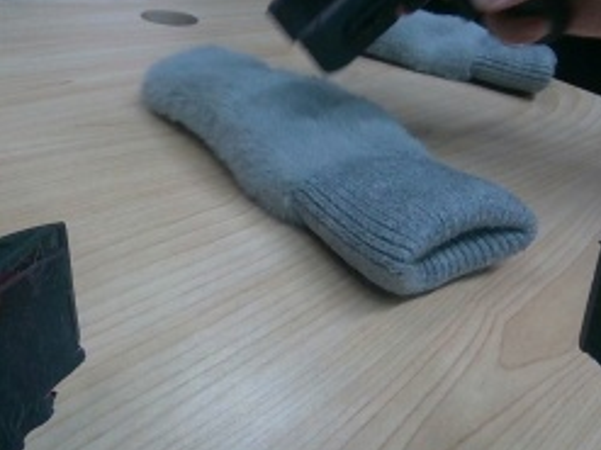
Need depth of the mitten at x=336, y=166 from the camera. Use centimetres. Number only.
22.5
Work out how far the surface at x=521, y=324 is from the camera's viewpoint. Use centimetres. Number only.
20.2
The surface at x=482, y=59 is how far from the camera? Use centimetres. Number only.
42.5
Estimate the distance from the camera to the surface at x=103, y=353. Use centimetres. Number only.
15.7
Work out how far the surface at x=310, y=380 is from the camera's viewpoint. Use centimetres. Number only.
16.3
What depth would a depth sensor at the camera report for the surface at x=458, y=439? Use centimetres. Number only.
15.5
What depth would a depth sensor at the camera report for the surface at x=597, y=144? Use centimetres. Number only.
37.3
